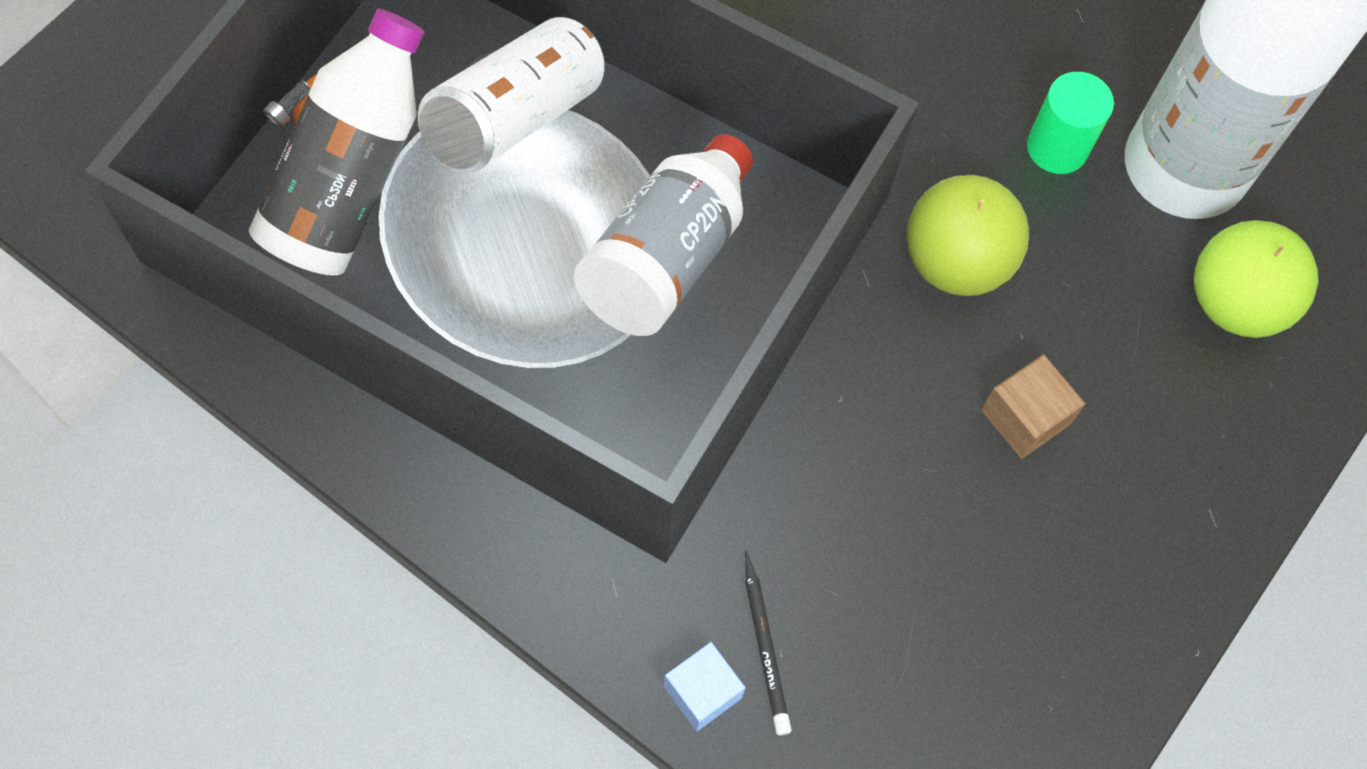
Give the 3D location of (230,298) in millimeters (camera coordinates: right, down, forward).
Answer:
(-284, -54, 1012)

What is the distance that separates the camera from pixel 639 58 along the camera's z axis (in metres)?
1.098

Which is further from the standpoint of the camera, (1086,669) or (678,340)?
(678,340)

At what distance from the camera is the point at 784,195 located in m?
1.092

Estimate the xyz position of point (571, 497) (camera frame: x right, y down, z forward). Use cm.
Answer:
(-6.8, 6.9, 98.1)

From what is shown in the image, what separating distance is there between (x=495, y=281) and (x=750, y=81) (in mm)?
213

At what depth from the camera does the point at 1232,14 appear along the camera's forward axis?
0.929 meters

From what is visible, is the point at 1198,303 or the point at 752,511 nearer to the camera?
the point at 752,511

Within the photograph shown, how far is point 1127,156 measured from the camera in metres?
1.111

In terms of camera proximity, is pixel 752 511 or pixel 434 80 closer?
pixel 752 511

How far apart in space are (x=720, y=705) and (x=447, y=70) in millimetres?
482

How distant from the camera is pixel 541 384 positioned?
103.3cm

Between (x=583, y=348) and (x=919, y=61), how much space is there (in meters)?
0.344

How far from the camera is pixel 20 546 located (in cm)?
174.8

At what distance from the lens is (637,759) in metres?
1.688

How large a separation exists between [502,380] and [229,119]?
0.248 meters

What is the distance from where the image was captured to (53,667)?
5.577 ft
